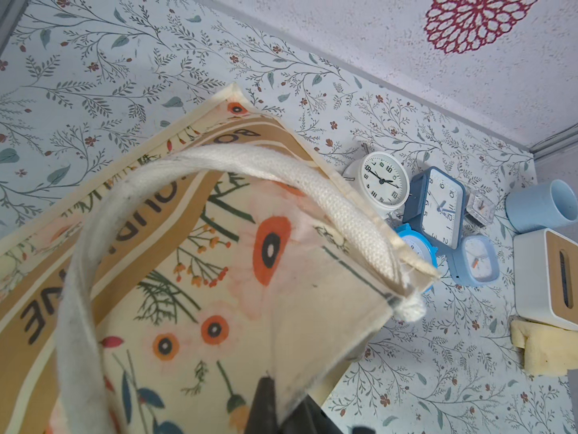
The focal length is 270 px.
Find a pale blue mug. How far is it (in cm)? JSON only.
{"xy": [542, 206], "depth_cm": 56.6}
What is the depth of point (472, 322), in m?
0.51
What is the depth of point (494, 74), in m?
0.58
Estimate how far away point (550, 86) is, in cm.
59.0
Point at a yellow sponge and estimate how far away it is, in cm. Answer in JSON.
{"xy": [552, 346], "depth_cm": 53.1}
